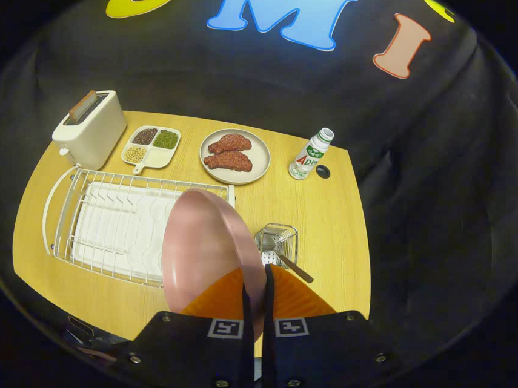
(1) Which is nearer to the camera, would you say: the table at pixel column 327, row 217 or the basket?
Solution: The basket.
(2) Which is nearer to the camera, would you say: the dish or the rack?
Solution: The rack.
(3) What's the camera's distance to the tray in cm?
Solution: 50.1 centimetres.
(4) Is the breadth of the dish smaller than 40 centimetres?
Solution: Yep.
